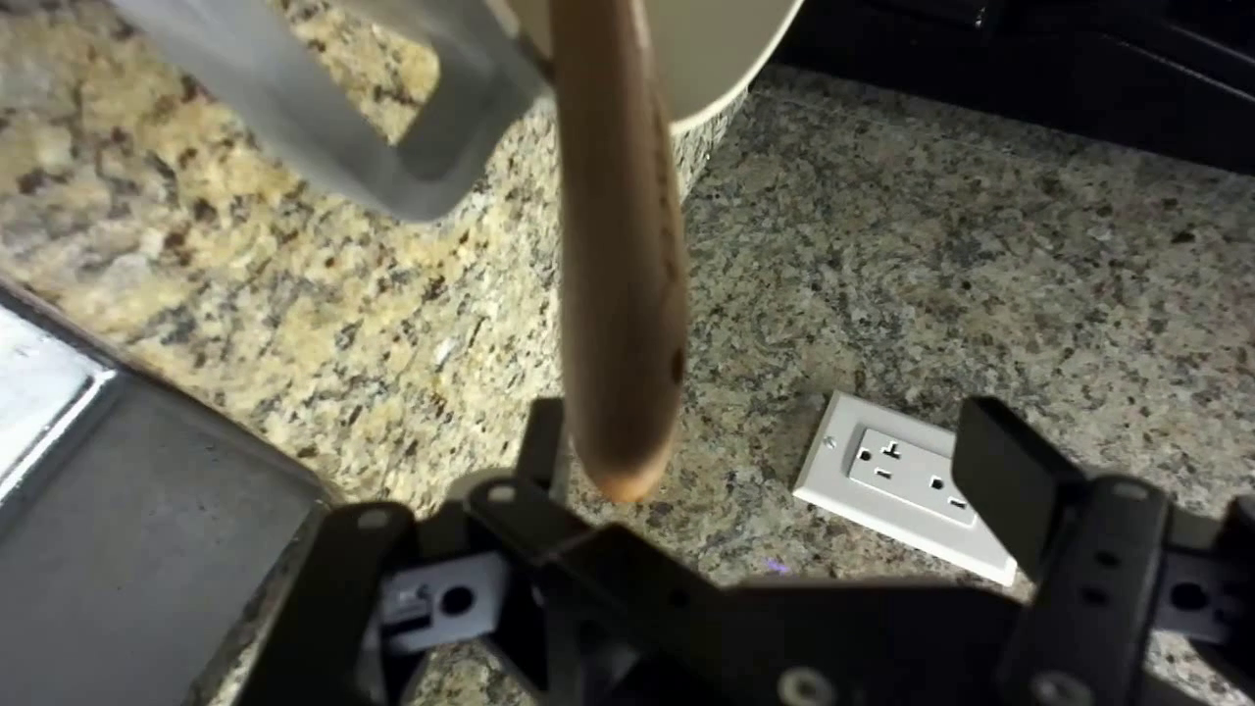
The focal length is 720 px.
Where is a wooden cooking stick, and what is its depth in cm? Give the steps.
Position in the image: (625, 266)
Opposite edges: (562, 251), (682, 247)
Apparent size = sqrt((682 - 562)**2 + (251 - 247)**2) = 120 px
Physical size ~ 2.0 cm
Distance = focal length * physical size / apparent size = 720 * 2.0 / 120 = 12.0 cm
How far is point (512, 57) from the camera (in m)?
0.12
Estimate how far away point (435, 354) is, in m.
0.31
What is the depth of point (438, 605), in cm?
11.4
